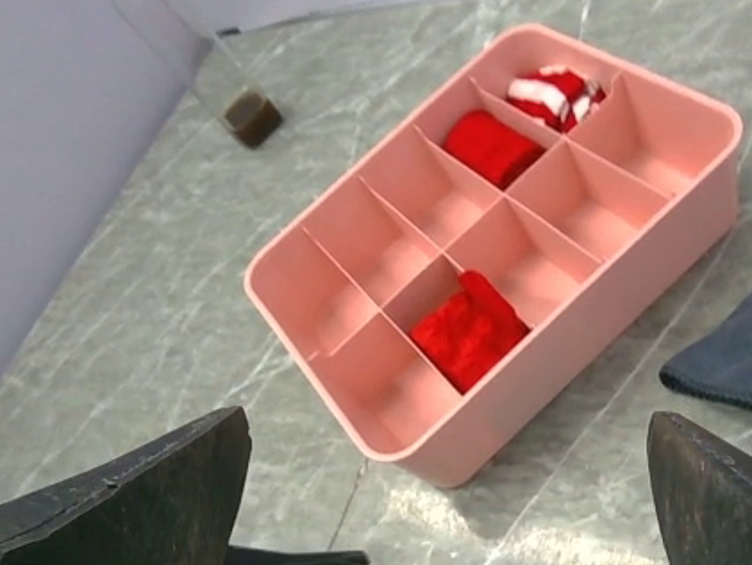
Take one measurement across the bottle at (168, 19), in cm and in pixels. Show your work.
Physical size ≈ 5.4 cm
Opposite edges: (146, 40), (187, 3)
Apparent size = √((187 − 146)² + (40 − 3)²) = 55 px
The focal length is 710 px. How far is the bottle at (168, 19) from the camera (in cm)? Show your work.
Depth = focal length × physical size ÷ apparent size = 710 × 5.4 ÷ 55 = 69.7 cm
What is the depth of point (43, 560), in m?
0.080
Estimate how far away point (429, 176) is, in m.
0.581
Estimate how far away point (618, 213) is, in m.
0.519
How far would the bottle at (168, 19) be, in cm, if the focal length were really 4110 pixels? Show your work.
Depth = focal length × physical size ÷ apparent size = 4110 × 5.4 ÷ 55 = 403.5 cm
